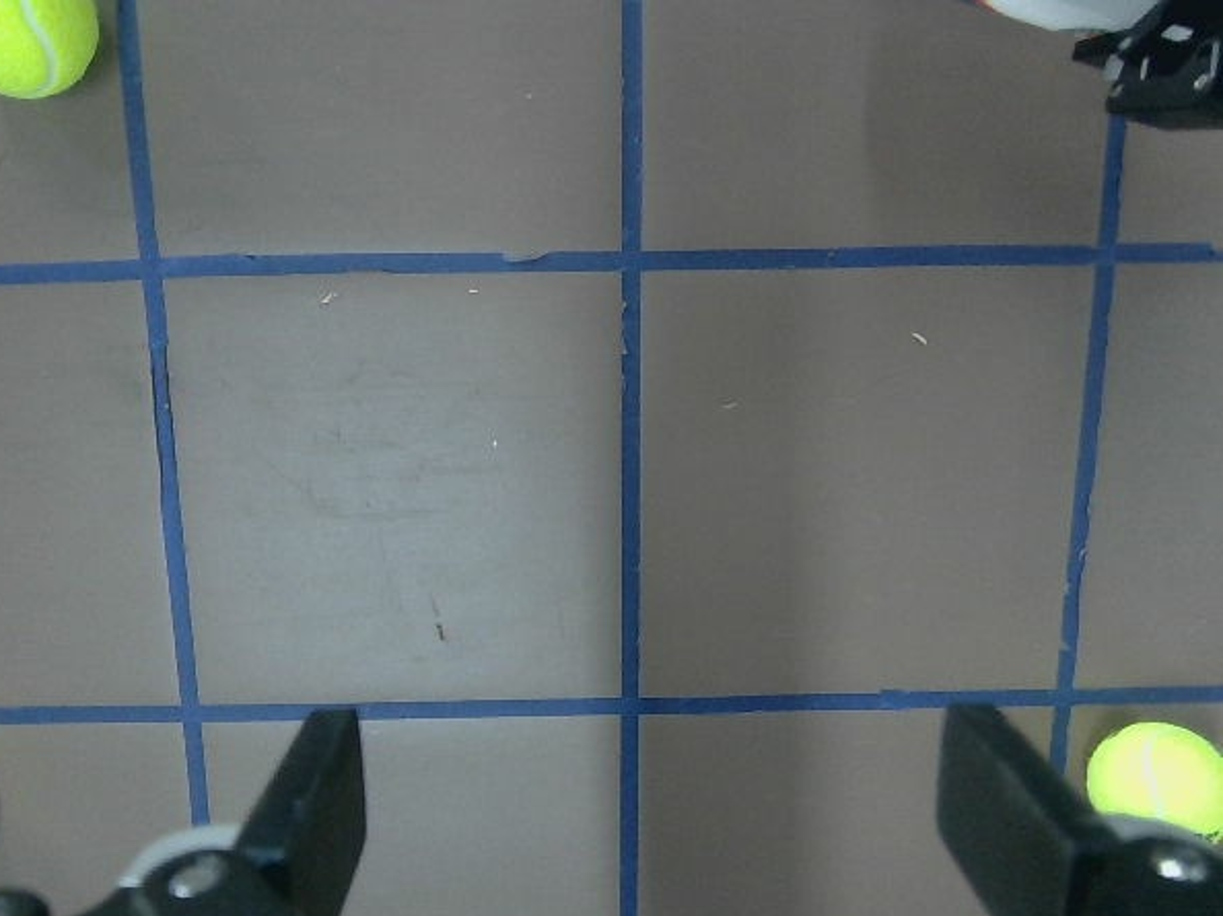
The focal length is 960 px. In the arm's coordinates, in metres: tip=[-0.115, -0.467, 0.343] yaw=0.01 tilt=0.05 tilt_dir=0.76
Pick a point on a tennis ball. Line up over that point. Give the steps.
Tennis ball: at (25, 50)
Spot straight below the gripper: (596, 449)
Offset right in the picture ≈ -0.244 m
Offset up in the picture ≈ 0.183 m
Picture right, in the arm's axes = (cos(yaw), sin(yaw)) = (cos(0.01), sin(0.01)) = (1.000, 0.010)
Picture up, in the arm's axes = (-sin(yaw), cos(yaw)) = (-0.010, 1.000)
Move = offset right * picture right + offset up * picture up = -0.244 * (1.000, 0.010) + 0.183 * (-0.010, 1.000) = (-0.246, 0.181) m
New position = tip + move = (-0.115, -0.467) + (-0.246, 0.181) = (-0.361, -0.286) m
Distance to move = sqrt((-0.246)^2 + 0.181^2) = 0.305 m
Lined up already (within 0.02 m)? 0.305 >= 0.02, so no
